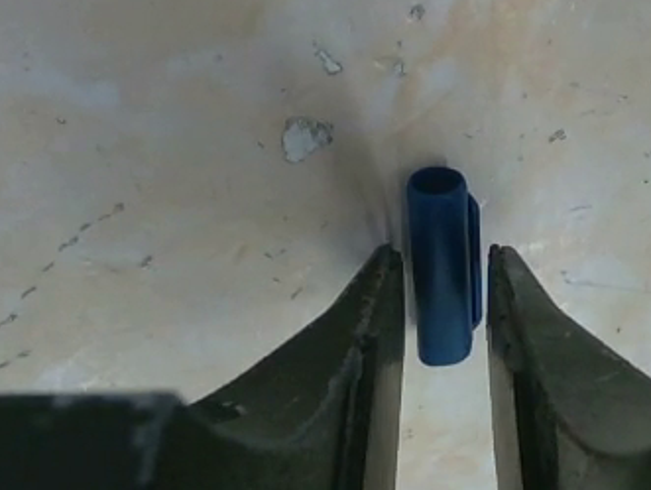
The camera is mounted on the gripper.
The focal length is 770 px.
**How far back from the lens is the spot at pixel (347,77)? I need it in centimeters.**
Approximately 12.8cm

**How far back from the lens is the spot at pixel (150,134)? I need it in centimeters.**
Approximately 12.9cm

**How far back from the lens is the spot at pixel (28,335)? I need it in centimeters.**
Approximately 14.9cm

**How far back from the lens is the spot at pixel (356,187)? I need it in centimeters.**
Approximately 14.1cm

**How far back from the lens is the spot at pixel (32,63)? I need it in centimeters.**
Approximately 11.9cm

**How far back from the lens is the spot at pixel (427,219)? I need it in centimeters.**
Approximately 13.8cm

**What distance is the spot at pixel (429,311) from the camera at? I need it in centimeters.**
Approximately 14.9cm

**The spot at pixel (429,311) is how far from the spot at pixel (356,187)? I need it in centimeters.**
Approximately 2.9cm

